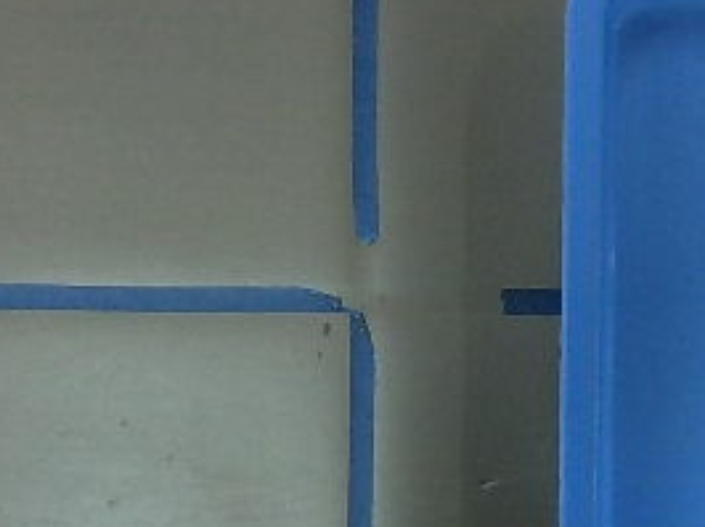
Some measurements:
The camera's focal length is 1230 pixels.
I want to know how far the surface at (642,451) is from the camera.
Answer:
0.490 m
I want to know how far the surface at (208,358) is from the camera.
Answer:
0.499 m
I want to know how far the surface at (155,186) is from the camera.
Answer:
0.502 m
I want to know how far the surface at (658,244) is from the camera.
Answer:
0.492 m
